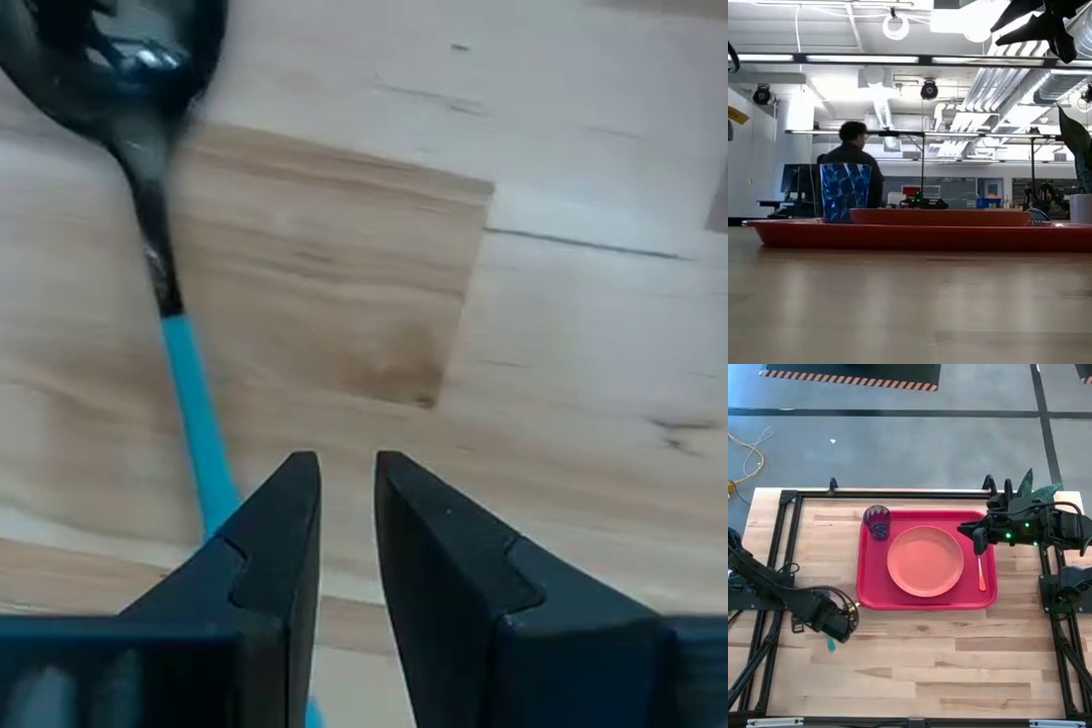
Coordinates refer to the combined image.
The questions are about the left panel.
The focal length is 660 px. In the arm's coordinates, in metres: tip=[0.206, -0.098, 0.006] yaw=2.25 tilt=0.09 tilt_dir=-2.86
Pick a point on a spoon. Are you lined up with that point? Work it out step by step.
Spoon: pixel (148, 223)
Where the gripper would land: (343, 441)
Offset right in the image ≈ -0.034 m
Offset up in the image ≈ 0.042 m
Image right, in the arm's axes = (cos(yaw), sin(yaw)) = (cos(2.25), sin(2.25)) = (-0.628, 0.778)
Image up, in the arm's axes = (-sin(yaw), cos(yaw)) = (-0.778, -0.628)
Move = offset right × image right + offset up × image up = -0.034 × (-0.628, 0.778) + 0.042 × (-0.778, -0.628) = (-0.011, -0.053) m
New position = tip + move = (0.206, -0.098) + (-0.011, -0.053) = (0.195, -0.151) m
Length of the move = √((-0.011)² + (-0.053)²) = 0.054 m
Lined up (within 0.02 m)? 0.054 ≥ 0.02, so no
